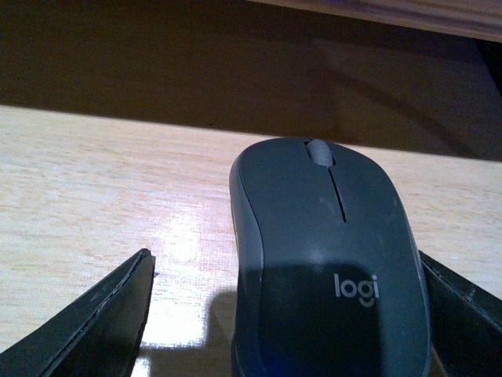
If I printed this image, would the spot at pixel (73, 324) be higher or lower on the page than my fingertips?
Lower

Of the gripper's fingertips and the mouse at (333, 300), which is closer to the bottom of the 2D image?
The mouse at (333, 300)

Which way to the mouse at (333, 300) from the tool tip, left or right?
Right

